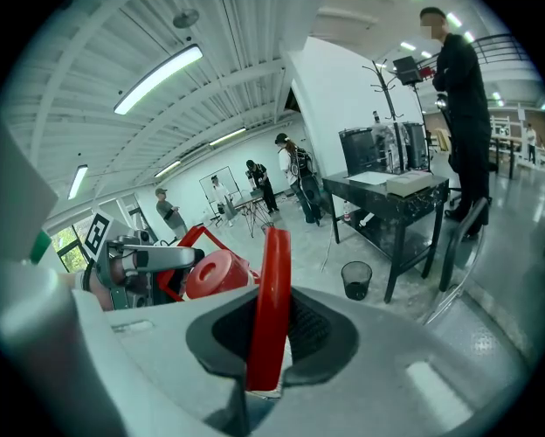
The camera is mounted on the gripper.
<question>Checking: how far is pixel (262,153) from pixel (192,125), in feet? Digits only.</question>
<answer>7.8</answer>
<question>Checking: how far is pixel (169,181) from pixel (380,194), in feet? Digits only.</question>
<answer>18.7</answer>
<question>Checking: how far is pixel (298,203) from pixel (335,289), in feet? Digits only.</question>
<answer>8.8</answer>
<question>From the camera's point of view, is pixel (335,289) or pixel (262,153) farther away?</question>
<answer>pixel (262,153)</answer>
